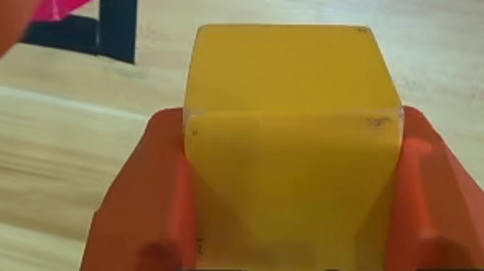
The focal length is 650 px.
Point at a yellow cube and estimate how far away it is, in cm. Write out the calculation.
Position in the image: (290, 109)
Edges: (186, 152), (397, 152)
Span in the image = 397 - 186 = 211 px
Physical span ≈ 4.0 cm
Distance from the camera = focal length × physical span / span in the image = 650 × 4.0 / 211 = 12.3 cm
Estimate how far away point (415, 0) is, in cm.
28.5
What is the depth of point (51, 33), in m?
0.33
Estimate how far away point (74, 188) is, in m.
0.36
